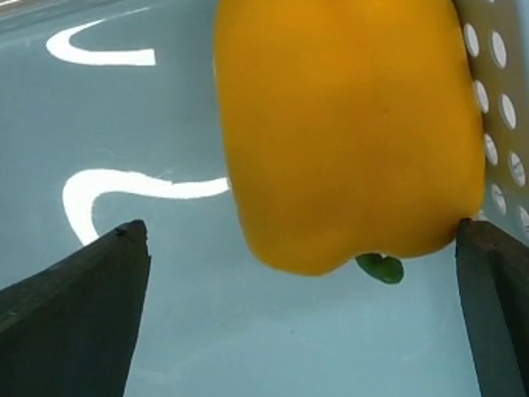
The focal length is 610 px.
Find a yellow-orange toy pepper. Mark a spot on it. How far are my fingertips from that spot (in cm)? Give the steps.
Where the fingertips would meet: at (304, 237), depth ≈ 14.9 cm
Yellow-orange toy pepper: at (349, 112), depth ≈ 14.0 cm
Forward = object depth - fingertip depth = 14.0 - 14.9 = -0.9 cm
Right of the fingertips ≈ 1.1 cm
Down from the fingertips ≈ -3.0 cm
Total distance = sqrt(forward^2 + right^2 + down^2) = sqrt((-0.9)^2 + 1.1^2 + (-3.0)^2) = 3.3 cm
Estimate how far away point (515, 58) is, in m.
0.130
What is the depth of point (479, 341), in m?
0.130
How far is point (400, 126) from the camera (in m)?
0.141
